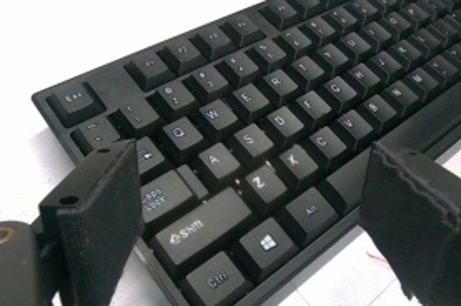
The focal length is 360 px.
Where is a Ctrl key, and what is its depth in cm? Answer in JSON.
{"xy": [213, 286], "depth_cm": 12.5}
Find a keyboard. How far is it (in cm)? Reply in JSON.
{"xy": [255, 102], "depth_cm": 16.4}
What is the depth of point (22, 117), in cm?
16.7
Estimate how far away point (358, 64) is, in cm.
19.3
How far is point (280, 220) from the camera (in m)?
0.145
